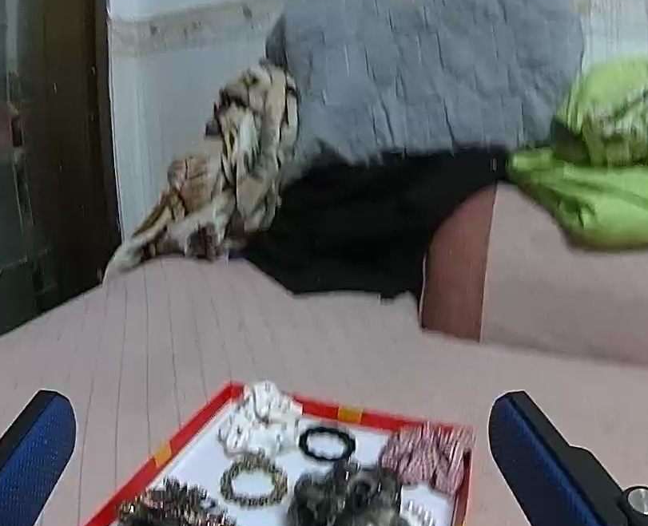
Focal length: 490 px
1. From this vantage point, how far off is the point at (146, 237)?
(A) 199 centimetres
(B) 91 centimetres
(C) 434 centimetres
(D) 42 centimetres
B
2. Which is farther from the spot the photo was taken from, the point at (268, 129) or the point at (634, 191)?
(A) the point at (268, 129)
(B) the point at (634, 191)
A
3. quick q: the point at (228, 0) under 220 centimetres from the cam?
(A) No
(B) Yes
B
